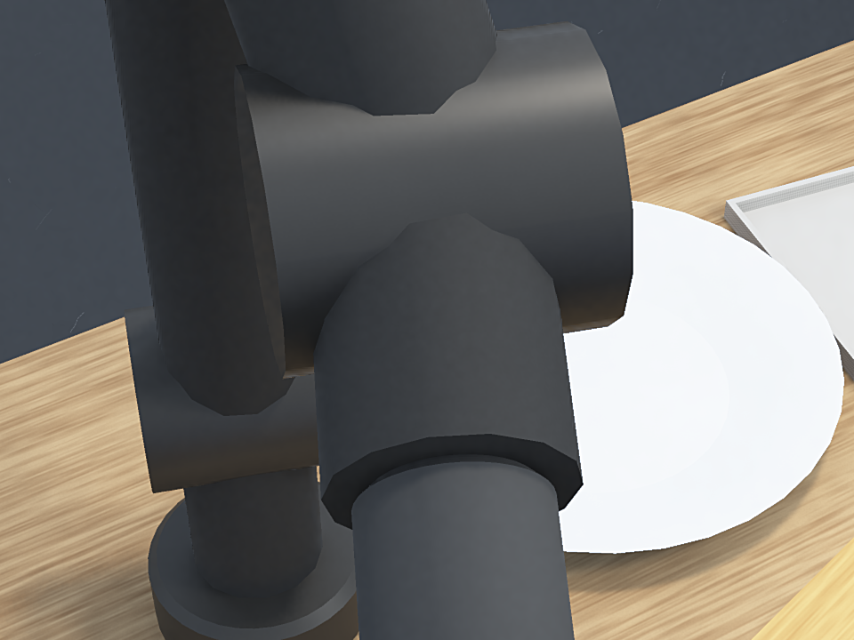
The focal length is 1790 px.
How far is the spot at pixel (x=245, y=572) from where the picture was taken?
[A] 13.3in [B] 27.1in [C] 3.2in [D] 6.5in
B
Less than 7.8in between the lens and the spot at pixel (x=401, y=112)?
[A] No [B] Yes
A
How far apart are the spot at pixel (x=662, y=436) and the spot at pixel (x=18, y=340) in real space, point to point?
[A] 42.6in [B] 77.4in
A
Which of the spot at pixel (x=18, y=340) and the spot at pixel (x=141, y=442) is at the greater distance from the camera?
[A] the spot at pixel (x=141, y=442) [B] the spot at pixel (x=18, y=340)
B
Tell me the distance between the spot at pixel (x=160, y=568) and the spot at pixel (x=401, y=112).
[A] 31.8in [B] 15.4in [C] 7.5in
B
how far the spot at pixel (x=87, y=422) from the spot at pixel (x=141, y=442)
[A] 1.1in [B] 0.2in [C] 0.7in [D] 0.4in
A
